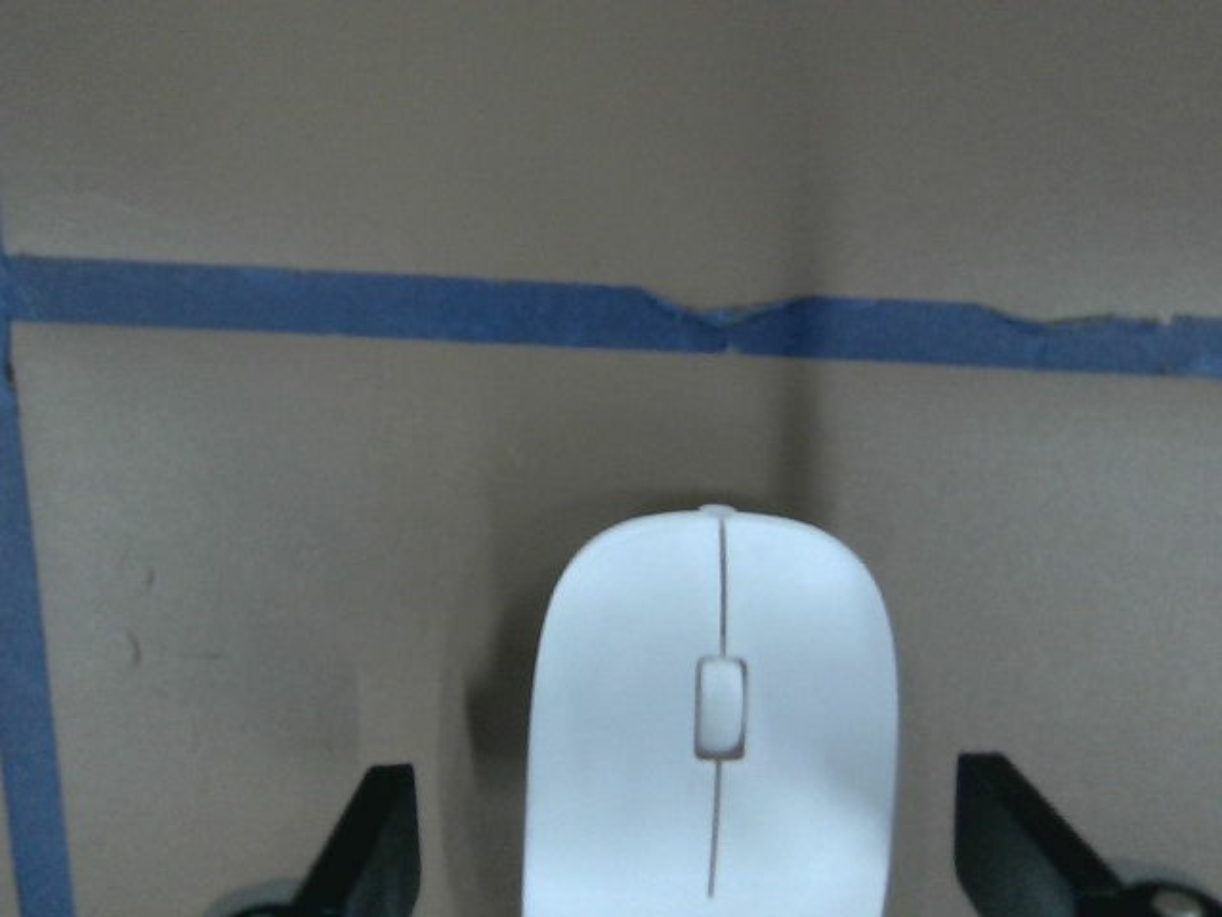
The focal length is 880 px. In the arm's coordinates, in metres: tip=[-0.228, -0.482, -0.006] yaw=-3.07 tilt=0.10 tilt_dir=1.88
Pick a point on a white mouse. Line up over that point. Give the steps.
White mouse: pixel (711, 768)
Going straight down, the gripper lands at: (682, 784)
Offset right in the image ≈ 0.002 m
Offset up in the image ≈ 0.015 m
Image right, in the arm's axes = (cos(yaw), sin(yaw)) = (cos(-3.07), sin(-3.07)) = (-0.997, -0.072)
Image up, in the arm's axes = (-sin(yaw), cos(yaw)) = (0.072, -0.997)
Move = offset right × image right + offset up × image up = 0.002 × (-0.997, -0.072) + 0.015 × (0.072, -0.997) = (-0.001, -0.015) m
Target = tip + move = (-0.228, -0.482) + (-0.001, -0.015) = (-0.229, -0.497) m
Distance to move = √((-0.001)² + (-0.015)²) = 0.015 m
Lined up before the move (within 0.02 m)? 0.015 < 0.02, so yes
